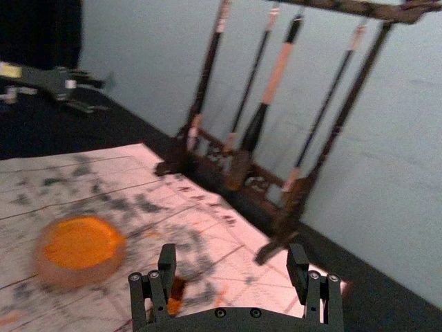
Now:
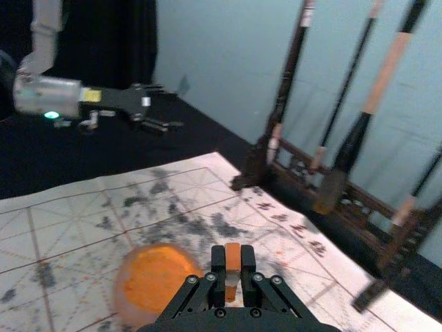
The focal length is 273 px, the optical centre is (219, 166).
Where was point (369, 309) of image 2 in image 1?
[266, 263]
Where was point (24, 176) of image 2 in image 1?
out of view
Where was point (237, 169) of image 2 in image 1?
[160, 159]
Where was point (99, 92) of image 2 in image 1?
[18, 68]
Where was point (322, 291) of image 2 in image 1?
[231, 252]
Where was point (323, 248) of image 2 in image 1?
[234, 220]
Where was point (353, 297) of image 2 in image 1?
[255, 253]
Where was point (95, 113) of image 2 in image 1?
[13, 89]
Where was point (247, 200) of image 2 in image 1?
[169, 184]
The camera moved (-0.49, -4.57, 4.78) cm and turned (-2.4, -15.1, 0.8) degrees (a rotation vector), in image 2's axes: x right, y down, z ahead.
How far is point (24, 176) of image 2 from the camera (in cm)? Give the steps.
In image 1: out of view, so can't triangulate
Depth: about 42.4 cm
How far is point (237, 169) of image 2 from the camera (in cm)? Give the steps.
In image 1: (160, 159)
Lens distortion: small
Without the rotation = (160, 159) rotated by (2.4, 15.1, -0.8) degrees = (233, 148)
Disparity in y = 148 - 169 = -21 px
Pixels from centre = 148 - 166 = -18 px
Depth = (focal length * move down - pixels from centre * move ahead) / disparity = (273 * (-4.57) - (-18) * 4.78) / (-21) = (-1247.61 - (-86.04)) / (-21) = -1161.57 / (-21) = 55.3 cm
